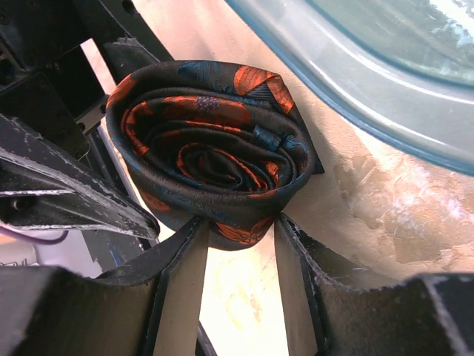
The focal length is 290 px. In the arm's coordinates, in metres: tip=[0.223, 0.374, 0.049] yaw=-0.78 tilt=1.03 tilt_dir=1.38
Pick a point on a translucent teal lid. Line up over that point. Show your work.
Translucent teal lid: pixel (389, 63)
Where the gripper would land: (240, 217)
Offset right in the picture ≈ 0.059 m
Offset up in the picture ≈ 0.071 m
Picture right, in the arm's axes = (cos(yaw), sin(yaw)) = (cos(-0.78), sin(-0.78)) = (0.711, -0.703)
Picture up, in the arm's axes = (-sin(yaw), cos(yaw)) = (0.703, 0.711)
Move = offset right * picture right + offset up * picture up = 0.059 * (0.711, -0.703) + 0.071 * (0.703, 0.711) = (0.092, 0.009) m
New position = tip + move = (0.223, 0.374) + (0.092, 0.009) = (0.315, 0.383) m
Distance to move = sqrt(0.092^2 + 0.009^2) = 0.092 m
Lined up to begin with (within 0.02 m)? 0.092 >= 0.02, so no
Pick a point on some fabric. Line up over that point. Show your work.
Fabric: pixel (211, 139)
Where the gripper would land: (240, 217)
Offset right in the picture ≈ -0.006 m
Offset up in the picture ≈ 0.039 m
Picture right, in the arm's axes = (cos(yaw), sin(yaw)) = (cos(-0.78), sin(-0.78)) = (0.711, -0.703)
Picture up, in the arm's axes = (-sin(yaw), cos(yaw)) = (0.703, 0.711)
Move = offset right * picture right + offset up * picture up = -0.006 * (0.711, -0.703) + 0.039 * (0.703, 0.711) = (0.023, 0.032) m
New position = tip + move = (0.223, 0.374) + (0.023, 0.032) = (0.246, 0.406) m
Distance to move = sqrt(0.023^2 + 0.032^2) = 0.039 m
Lined up to begin with (within 0.02 m)? 0.039 >= 0.02, so no
